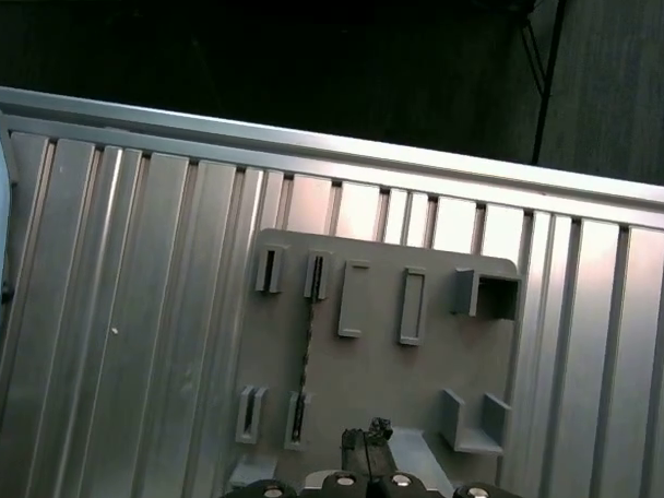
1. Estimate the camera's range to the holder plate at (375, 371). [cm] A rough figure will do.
34 cm
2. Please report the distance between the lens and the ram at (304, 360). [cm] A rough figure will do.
33 cm
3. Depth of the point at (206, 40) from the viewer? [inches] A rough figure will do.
47 in
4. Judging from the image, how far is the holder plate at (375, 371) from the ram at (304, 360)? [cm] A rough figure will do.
6 cm
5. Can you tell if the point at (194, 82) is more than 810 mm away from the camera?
Yes
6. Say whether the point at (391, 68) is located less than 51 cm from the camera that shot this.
No
